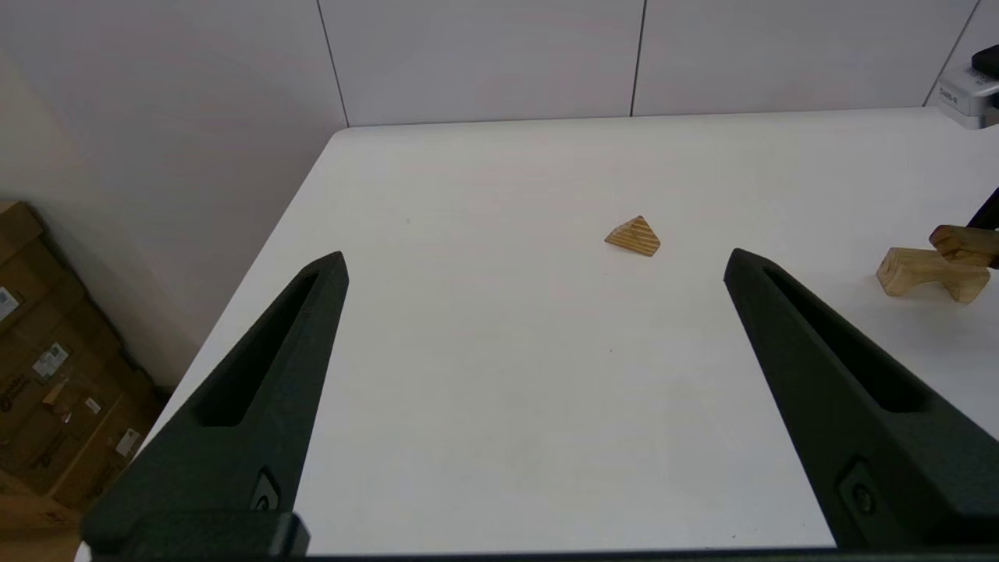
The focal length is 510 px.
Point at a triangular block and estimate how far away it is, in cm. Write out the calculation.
Pixel: (633, 235)
Edge pixels: (618, 227), (659, 241)
Size in pixels = √((659 - 618)² + (241 - 227)²) = 43 px
Real size ≈ 4.0 cm
Depth = focal length · real size / size in pixels = 510 · 4.0 / 43 = 47.4 cm
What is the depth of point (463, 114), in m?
0.71
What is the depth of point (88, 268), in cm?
97.8
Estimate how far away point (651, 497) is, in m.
0.29
